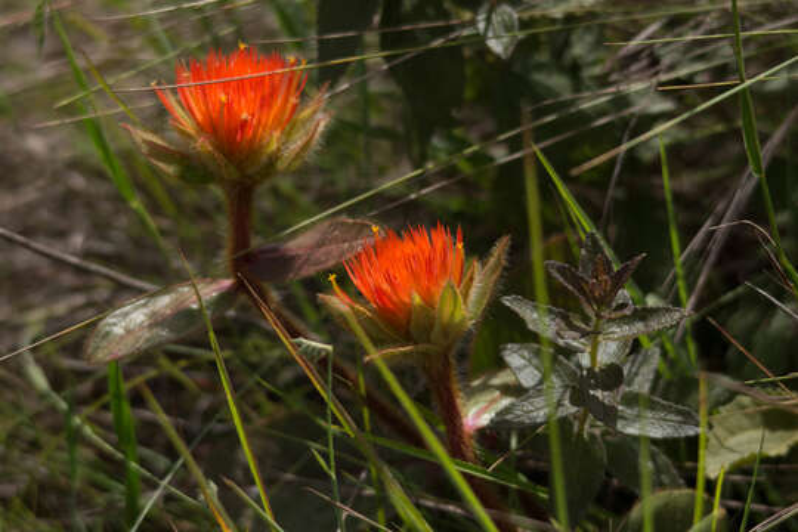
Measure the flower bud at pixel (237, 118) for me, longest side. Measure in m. about 0.035 m
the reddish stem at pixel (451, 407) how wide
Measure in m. about 0.004 m
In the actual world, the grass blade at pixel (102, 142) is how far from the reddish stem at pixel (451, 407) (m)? about 0.102 m
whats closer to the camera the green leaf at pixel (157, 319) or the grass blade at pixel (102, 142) the green leaf
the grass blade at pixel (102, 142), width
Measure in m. about 0.003 m
